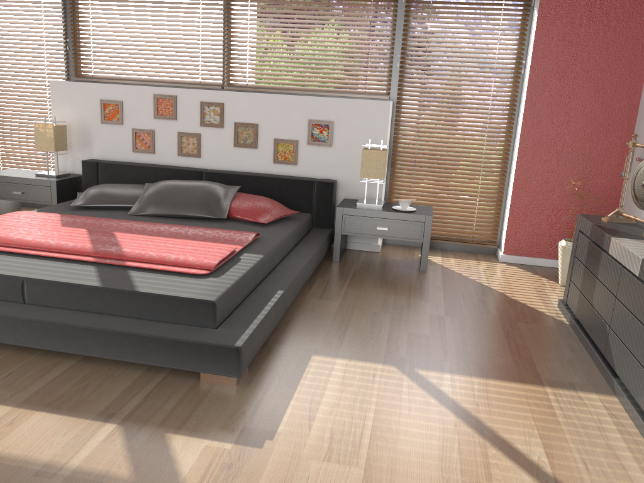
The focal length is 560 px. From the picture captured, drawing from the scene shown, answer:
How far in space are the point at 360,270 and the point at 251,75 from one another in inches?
78.6

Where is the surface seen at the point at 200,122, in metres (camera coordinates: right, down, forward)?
(-1.00, -0.98, 4.59)

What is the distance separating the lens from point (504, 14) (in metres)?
4.26

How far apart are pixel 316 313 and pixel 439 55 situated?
96.2 inches

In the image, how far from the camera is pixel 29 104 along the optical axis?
16.8ft

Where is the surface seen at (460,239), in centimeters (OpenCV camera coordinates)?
(117, -1, 471)

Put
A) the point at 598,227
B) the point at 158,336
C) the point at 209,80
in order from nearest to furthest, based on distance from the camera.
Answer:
the point at 158,336, the point at 598,227, the point at 209,80

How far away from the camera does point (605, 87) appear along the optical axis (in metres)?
4.08

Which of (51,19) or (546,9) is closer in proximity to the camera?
(546,9)

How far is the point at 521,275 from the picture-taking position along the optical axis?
13.7ft

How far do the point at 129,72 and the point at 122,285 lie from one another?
3.04 metres

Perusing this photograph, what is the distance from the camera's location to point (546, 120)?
13.8 feet

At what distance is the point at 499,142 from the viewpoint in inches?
176

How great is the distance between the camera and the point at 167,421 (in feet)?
6.71

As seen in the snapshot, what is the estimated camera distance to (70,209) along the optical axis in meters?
3.98

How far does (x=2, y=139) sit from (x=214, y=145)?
87.8 inches

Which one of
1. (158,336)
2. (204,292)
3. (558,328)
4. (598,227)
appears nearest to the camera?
(158,336)

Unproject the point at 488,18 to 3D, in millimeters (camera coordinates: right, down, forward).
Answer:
(1283, -1713, 4284)

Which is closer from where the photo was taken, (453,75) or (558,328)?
(558,328)

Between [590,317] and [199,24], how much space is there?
149 inches

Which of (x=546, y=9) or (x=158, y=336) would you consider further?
(x=546, y=9)

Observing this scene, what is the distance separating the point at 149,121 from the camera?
467cm

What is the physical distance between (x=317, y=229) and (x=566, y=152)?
1985mm
